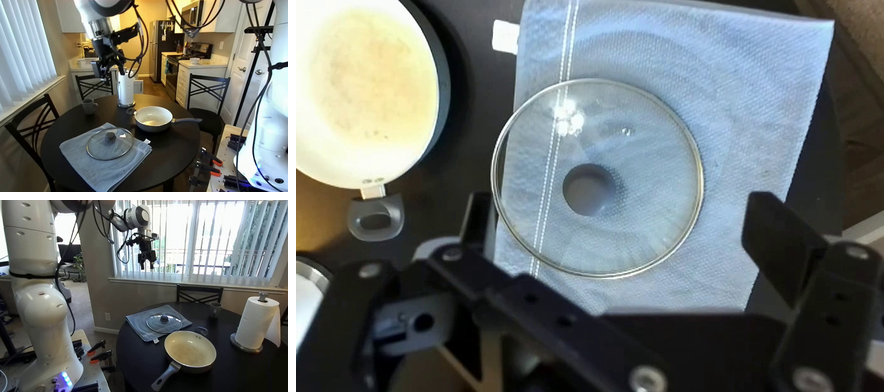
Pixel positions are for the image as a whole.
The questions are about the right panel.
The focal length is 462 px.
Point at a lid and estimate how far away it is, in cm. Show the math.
Location: (599, 155)
Opposite edges: (493, 158), (702, 199)
Size in pixels = √((702 - 493)² + (199 - 158)²) = 213 px
True size ≈ 26.8 cm
Depth = focal length · true size / size in pixels = 462 · 26.8 / 213 = 58.1 cm
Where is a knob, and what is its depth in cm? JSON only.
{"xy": [587, 191], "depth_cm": 53.3}
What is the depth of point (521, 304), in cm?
9.0
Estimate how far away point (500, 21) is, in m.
0.569
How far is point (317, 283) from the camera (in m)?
0.741
